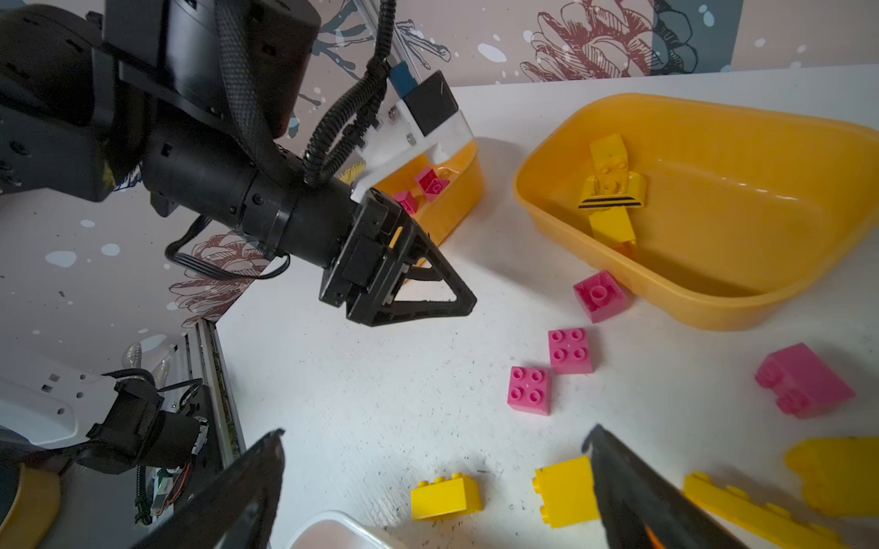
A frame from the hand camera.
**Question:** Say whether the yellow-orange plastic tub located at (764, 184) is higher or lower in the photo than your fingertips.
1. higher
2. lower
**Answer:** 1. higher

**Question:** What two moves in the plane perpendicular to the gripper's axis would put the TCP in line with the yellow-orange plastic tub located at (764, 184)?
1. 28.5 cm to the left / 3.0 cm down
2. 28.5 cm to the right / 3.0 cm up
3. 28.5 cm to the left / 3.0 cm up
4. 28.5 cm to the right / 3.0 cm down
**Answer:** 2. 28.5 cm to the right / 3.0 cm up

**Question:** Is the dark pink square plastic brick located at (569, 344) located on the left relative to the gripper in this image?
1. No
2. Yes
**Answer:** 1. No

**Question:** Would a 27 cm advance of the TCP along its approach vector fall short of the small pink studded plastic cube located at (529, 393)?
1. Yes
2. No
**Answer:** 2. No

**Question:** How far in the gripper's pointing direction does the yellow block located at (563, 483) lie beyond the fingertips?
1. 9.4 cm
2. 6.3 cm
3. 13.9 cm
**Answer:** 2. 6.3 cm

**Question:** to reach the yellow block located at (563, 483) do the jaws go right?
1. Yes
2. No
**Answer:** 1. Yes

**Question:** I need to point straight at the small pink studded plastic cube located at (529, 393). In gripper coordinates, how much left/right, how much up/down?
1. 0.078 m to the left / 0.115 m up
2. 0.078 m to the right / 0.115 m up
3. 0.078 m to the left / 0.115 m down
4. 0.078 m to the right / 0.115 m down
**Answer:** 4. 0.078 m to the right / 0.115 m down

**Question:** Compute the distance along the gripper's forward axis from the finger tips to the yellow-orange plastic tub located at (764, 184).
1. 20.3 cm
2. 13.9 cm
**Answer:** 1. 20.3 cm

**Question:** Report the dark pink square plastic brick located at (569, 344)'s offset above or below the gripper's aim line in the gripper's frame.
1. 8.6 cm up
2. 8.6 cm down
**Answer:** 2. 8.6 cm down

